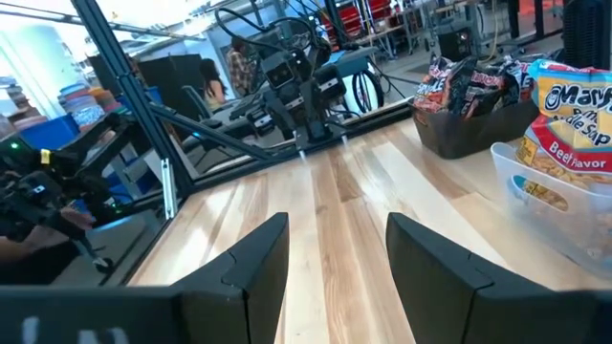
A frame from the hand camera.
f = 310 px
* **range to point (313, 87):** 22.9 inches.
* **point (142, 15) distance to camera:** 141.6 inches.
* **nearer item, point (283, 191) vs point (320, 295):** Point (320, 295).
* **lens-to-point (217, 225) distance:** 20.8 inches.
